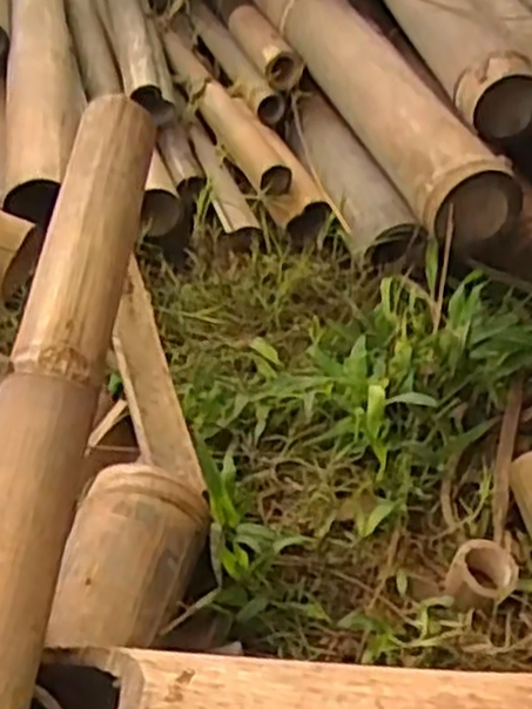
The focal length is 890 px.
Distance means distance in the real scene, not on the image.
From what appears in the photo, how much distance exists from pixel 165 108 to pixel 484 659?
0.72 meters

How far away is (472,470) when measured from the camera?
72.8 cm

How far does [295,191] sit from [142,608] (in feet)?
1.80

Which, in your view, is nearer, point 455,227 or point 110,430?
point 110,430

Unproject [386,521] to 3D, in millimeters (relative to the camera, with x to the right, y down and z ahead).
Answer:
(95, 131, 688)

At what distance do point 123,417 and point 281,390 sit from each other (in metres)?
0.14

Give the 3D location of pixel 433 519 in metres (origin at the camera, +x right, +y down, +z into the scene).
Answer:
(0.135, 0.133, 0.710)

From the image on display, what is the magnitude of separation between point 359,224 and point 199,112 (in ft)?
1.11

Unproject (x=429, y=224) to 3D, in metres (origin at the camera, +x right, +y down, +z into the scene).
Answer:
(0.157, -0.124, 0.853)

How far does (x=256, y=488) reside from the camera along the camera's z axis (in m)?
0.73

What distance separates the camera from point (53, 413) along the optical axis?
0.50m

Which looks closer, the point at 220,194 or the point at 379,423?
the point at 379,423

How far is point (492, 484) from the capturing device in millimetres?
710

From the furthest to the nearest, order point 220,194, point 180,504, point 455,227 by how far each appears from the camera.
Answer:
point 220,194, point 455,227, point 180,504

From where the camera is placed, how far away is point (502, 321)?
76.2 cm

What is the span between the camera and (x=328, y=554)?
674 mm

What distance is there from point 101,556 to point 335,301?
42.1cm

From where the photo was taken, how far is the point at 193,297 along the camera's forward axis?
881 millimetres

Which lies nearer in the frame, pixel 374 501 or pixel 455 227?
pixel 374 501

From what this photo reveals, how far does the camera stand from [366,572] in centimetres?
67.6

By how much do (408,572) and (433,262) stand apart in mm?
327

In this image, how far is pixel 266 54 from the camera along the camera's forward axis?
1.08 meters

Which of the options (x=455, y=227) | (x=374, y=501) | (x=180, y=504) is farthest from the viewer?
(x=455, y=227)
